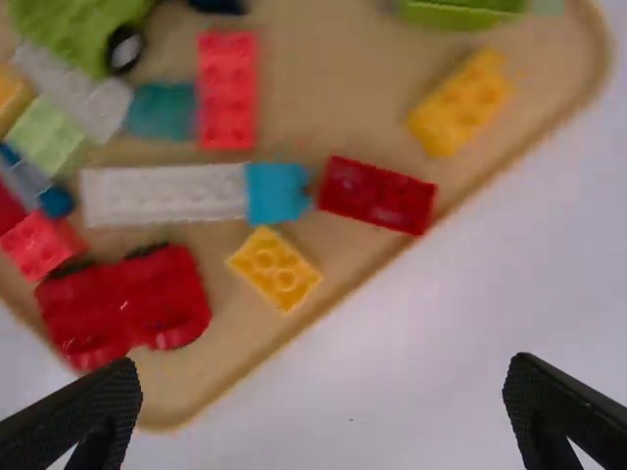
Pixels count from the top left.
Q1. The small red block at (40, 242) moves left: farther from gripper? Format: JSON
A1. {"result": true}

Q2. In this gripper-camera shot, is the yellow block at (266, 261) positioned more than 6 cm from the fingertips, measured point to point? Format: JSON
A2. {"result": true}

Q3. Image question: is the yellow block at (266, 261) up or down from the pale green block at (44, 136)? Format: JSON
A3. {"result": "down"}

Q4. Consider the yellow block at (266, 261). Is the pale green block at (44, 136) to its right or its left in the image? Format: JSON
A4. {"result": "left"}

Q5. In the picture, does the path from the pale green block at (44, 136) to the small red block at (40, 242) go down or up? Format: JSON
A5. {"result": "down"}

